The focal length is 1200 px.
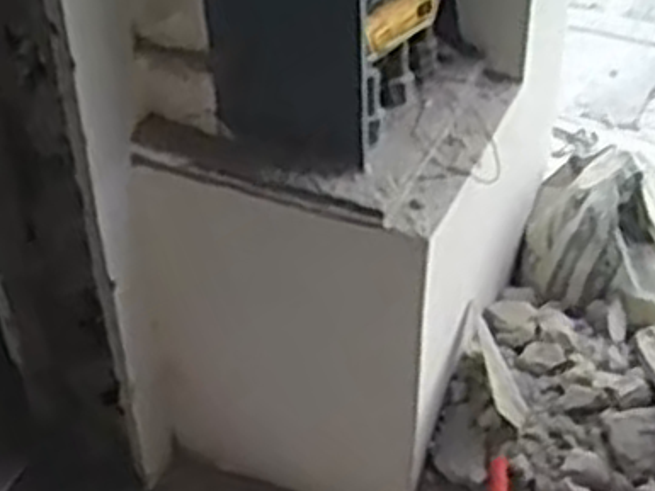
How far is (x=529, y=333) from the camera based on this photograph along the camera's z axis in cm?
174.5

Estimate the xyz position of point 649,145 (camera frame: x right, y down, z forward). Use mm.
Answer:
(721, -225, 2652)

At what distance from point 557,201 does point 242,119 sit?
2.031 feet

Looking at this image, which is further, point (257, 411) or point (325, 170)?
point (257, 411)

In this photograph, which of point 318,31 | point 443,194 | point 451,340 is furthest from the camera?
point 451,340

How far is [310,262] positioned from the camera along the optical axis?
151.3 centimetres

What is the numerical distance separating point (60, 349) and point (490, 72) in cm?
72.0

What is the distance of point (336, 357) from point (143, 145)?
380 millimetres

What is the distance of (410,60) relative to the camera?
1.563 meters

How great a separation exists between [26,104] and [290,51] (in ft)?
1.066

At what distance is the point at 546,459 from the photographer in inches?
65.25

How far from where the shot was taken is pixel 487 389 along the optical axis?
1.665m

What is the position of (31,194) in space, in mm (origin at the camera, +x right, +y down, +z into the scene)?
(-374, -64, 1543)

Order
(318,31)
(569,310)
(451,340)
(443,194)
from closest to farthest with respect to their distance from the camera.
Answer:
(318,31), (443,194), (451,340), (569,310)

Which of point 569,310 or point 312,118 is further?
point 569,310

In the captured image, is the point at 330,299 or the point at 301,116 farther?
the point at 330,299

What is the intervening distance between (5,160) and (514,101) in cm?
65.5

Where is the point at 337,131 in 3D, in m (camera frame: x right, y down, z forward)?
(0.013, -0.133, 1.400)

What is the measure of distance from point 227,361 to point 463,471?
14.57 inches

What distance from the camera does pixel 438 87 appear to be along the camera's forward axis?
156.0 centimetres

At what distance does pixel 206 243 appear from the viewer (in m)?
1.558

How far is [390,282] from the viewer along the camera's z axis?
1.477 meters

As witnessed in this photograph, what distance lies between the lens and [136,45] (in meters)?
1.458
